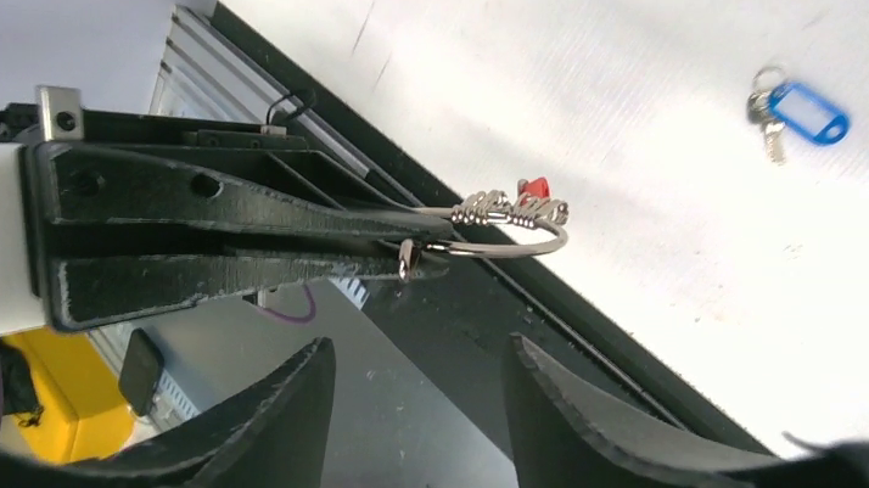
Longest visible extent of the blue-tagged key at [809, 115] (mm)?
49
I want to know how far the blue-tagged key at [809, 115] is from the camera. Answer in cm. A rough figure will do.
32
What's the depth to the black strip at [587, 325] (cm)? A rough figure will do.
43
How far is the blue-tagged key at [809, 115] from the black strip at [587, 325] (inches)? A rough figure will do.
8
